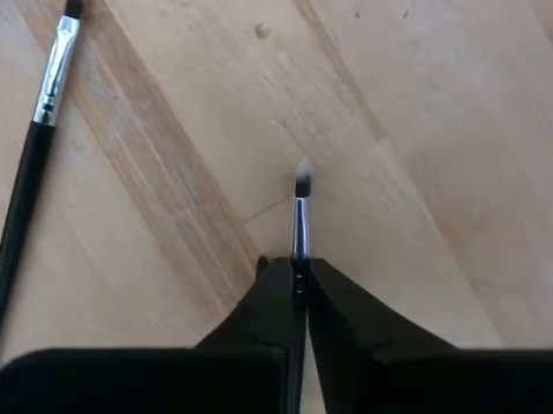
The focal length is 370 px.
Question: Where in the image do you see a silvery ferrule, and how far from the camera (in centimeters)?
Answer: (300, 246), 9 centimetres

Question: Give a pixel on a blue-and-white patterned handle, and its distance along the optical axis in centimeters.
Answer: I can't spot any blue-and-white patterned handle.

